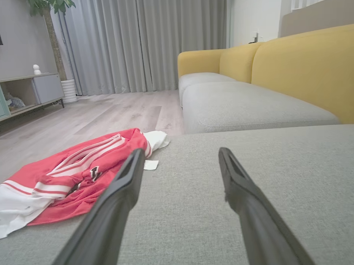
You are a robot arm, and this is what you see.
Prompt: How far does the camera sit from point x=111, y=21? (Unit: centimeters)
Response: About 335 cm.

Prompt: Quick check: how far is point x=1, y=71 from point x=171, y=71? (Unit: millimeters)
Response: About 2516 mm.

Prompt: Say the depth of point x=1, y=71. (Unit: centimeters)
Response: About 213 cm.

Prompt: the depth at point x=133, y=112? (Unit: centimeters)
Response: About 231 cm.

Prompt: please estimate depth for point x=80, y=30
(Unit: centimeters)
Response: About 339 cm.

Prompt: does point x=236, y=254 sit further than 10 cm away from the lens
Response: Yep.

